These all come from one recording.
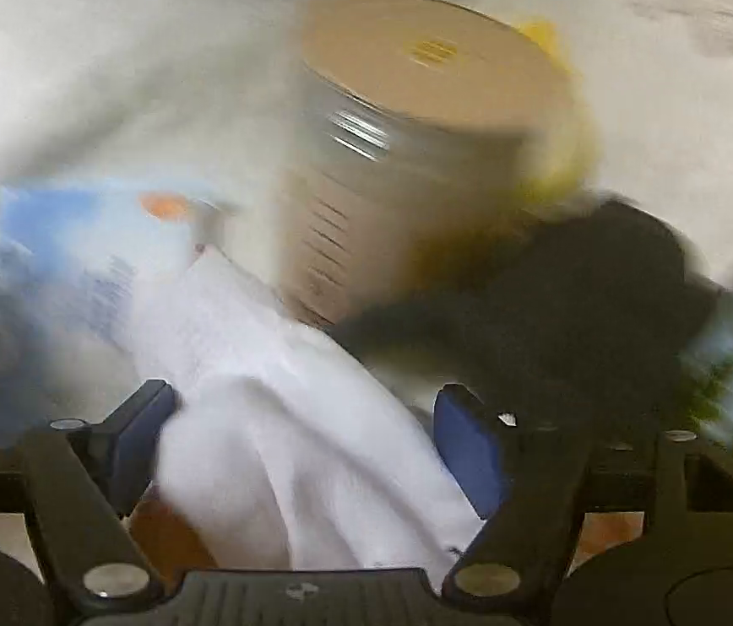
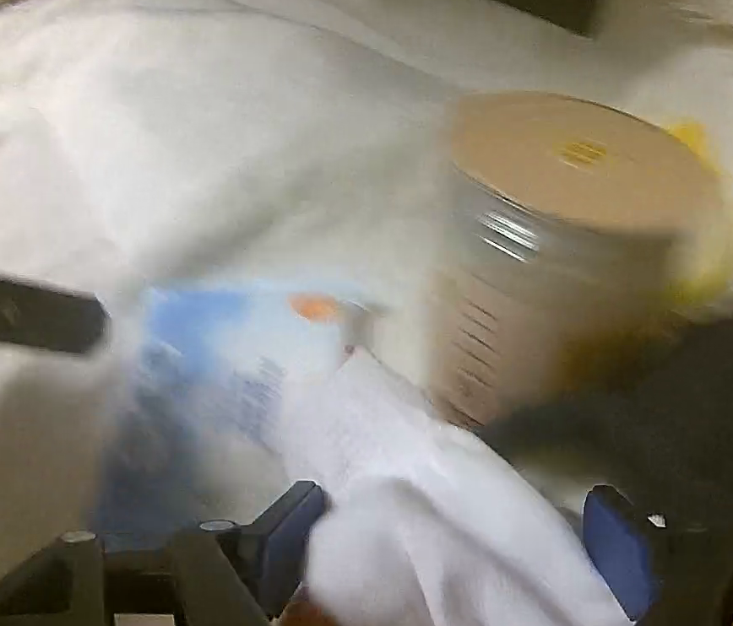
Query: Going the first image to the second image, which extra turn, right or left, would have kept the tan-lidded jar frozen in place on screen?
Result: right
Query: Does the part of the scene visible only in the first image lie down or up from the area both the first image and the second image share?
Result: down
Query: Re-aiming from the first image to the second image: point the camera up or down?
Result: up
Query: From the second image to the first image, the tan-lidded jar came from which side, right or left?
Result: right
